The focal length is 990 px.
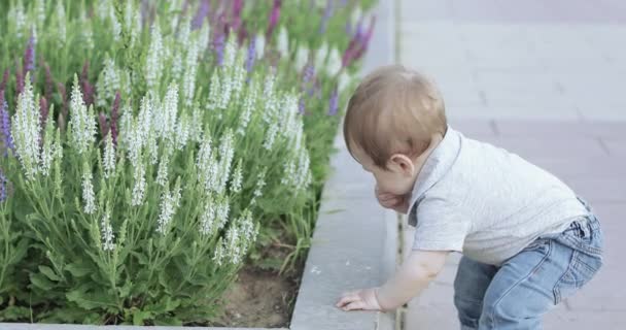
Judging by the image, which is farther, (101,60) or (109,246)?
(101,60)

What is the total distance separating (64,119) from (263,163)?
758 millimetres

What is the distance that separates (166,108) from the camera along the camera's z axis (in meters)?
3.20

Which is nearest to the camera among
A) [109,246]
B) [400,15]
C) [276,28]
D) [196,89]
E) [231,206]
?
[109,246]

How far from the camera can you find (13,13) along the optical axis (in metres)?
4.55

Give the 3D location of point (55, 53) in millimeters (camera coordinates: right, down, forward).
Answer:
(-1125, -487, 4301)

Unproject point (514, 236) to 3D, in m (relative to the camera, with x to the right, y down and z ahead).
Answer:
(0.60, 0.21, 2.96)

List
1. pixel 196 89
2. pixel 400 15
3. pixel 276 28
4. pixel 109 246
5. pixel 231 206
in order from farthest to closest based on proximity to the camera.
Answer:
pixel 400 15, pixel 276 28, pixel 196 89, pixel 231 206, pixel 109 246

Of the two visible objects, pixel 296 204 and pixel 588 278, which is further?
pixel 296 204

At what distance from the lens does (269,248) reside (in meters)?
3.92

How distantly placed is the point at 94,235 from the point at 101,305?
0.37 meters

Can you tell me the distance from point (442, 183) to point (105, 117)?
4.16ft

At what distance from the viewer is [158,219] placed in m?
3.24

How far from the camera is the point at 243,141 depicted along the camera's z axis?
3867mm

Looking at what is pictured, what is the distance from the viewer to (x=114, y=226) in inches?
123

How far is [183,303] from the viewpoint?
10.5ft

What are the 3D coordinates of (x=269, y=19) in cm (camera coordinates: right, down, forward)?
(-27, -88, 598)

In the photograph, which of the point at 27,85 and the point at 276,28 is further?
the point at 276,28

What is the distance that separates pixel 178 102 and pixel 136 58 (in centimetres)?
23

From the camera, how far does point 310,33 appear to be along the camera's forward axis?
6.69m

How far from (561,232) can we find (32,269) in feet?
5.76

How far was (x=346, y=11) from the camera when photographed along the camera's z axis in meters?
7.93

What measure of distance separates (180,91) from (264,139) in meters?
0.38
